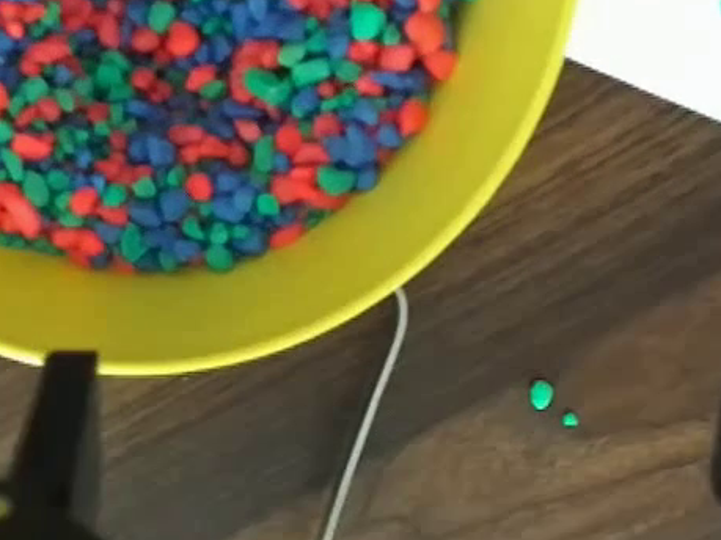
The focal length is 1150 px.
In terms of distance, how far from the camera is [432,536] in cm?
33.2

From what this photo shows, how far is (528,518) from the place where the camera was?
334mm

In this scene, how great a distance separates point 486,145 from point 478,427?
4.30 inches

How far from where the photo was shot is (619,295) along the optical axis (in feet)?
1.043

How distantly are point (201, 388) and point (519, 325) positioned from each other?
87 millimetres

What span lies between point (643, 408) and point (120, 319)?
153mm

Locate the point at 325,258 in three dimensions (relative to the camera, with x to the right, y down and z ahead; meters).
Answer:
(-0.008, -0.003, 0.253)

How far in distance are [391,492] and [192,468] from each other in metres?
0.056

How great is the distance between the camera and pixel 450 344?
1.039 feet

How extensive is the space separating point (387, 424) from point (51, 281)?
0.361 ft

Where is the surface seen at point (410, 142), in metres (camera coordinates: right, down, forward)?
(0.010, -0.028, 0.257)

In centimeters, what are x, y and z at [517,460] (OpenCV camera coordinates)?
(4.2, 5.3, 32.8)

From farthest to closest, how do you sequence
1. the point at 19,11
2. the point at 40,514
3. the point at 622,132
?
the point at 622,132
the point at 19,11
the point at 40,514

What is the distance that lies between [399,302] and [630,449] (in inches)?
3.06

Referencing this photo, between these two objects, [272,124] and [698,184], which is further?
[698,184]

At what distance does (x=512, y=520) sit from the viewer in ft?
1.095

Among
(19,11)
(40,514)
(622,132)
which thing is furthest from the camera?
(622,132)

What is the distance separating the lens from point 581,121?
30.3cm

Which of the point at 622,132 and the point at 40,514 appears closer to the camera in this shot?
the point at 40,514

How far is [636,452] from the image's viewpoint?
0.331 meters

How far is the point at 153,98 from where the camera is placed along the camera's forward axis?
10.47 inches

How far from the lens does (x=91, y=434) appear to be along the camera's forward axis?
13.9cm

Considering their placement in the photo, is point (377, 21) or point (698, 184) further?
point (698, 184)
